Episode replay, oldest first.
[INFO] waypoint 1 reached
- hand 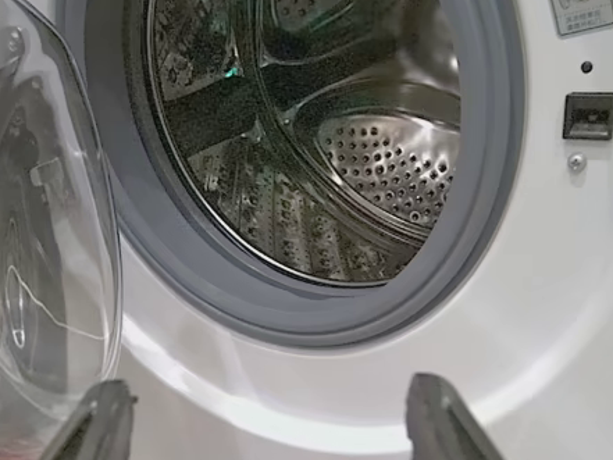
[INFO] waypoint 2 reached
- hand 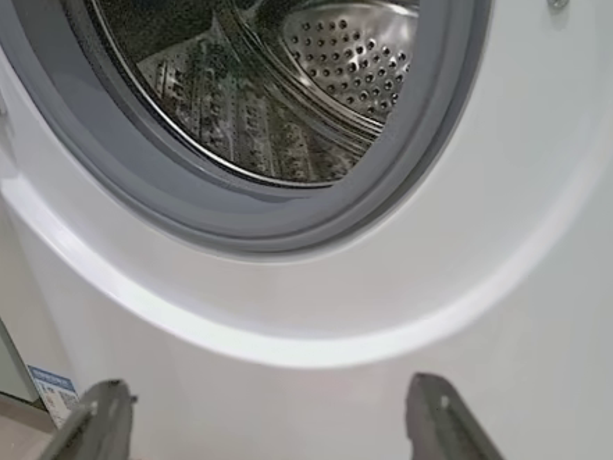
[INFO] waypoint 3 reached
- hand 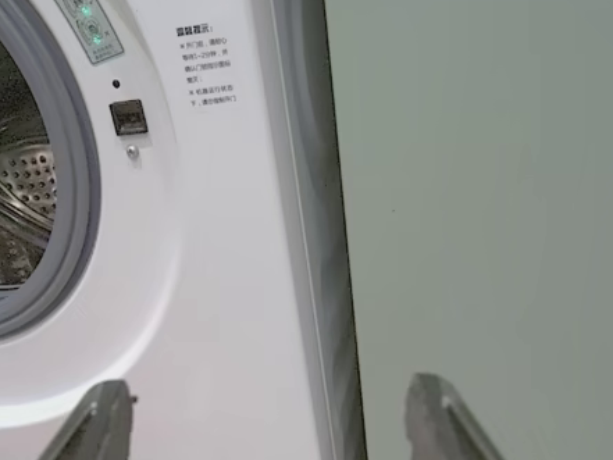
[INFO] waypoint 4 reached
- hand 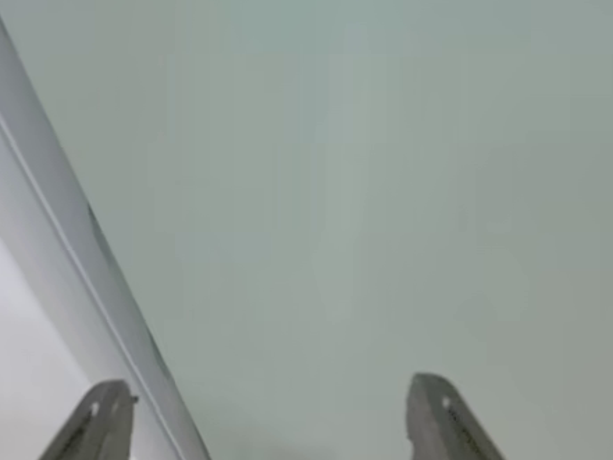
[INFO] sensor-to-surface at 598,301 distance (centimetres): 33.6
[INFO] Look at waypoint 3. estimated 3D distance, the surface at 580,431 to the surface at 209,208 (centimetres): 32.7
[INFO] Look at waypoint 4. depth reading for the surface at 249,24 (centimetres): 23.7
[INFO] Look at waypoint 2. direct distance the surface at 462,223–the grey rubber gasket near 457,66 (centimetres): 8.6
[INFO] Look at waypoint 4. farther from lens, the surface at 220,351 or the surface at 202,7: surface at 220,351
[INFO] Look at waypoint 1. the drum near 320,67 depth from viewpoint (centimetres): 80.6
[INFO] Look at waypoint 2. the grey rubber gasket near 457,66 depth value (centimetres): 33.4
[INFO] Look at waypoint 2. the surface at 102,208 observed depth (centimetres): 51.7
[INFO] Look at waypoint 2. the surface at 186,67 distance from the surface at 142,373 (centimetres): 30.8
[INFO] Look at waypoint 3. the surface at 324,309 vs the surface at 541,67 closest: surface at 541,67
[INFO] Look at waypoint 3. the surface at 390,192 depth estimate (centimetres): 45.3
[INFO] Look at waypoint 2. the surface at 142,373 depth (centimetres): 57.5
